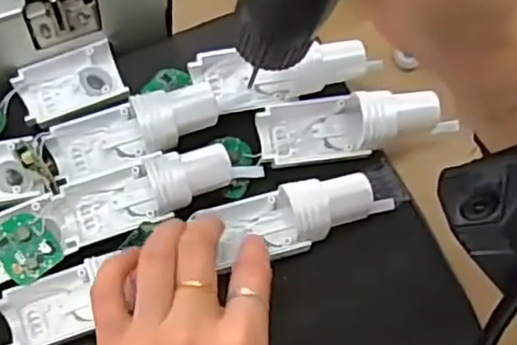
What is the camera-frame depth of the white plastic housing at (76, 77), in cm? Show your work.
Opposite edges: (21, 101), (116, 65)
Real size parallel to the image plane ≈ 5.7 cm
Apparent size = √((116 − 21)² + (101 − 65)²) = 102 px
Focal length ≈ 650 px
Distance = focal length × real size / apparent size = 650 × 5.7 / 102 = 36.3 cm
